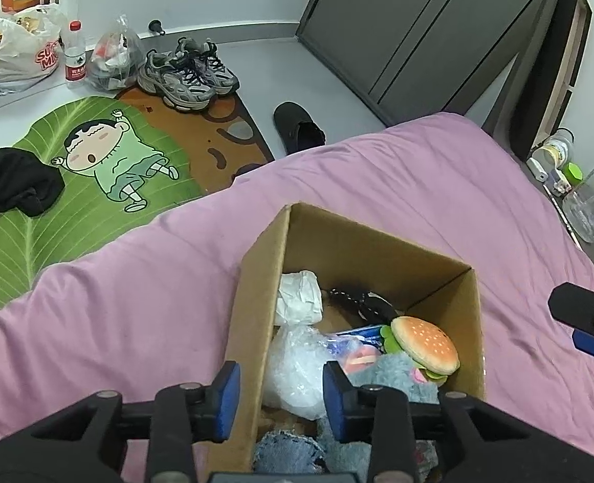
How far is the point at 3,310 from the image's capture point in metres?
0.220

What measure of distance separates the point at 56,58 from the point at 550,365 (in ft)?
4.503

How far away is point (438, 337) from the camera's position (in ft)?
0.818

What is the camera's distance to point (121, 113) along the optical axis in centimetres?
93.1

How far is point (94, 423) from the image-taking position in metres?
0.071

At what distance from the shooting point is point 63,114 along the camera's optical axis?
2.840 feet

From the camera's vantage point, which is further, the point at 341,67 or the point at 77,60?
the point at 341,67

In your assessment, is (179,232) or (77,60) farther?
(77,60)

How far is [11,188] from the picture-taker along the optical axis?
66.8 centimetres

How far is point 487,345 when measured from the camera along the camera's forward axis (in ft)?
1.170

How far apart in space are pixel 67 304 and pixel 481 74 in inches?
47.45

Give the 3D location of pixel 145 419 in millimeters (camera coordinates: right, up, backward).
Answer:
(-40, -46, -86)

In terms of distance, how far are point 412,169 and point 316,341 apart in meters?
0.289

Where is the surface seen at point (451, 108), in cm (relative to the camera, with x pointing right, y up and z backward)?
(50.6, 44.8, -113.3)

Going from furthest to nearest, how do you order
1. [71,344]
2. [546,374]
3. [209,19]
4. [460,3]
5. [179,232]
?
[209,19]
[460,3]
[546,374]
[179,232]
[71,344]

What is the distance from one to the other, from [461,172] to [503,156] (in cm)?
15.4

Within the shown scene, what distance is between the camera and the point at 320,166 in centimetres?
40.2

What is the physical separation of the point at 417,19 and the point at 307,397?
126.7 cm

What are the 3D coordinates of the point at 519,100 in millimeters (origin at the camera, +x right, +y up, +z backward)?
(452, 299, -645)

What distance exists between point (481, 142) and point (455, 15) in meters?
0.713

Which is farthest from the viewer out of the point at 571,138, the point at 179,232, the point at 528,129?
the point at 571,138

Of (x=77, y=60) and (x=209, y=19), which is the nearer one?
(x=77, y=60)

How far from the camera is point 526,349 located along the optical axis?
14.59 inches
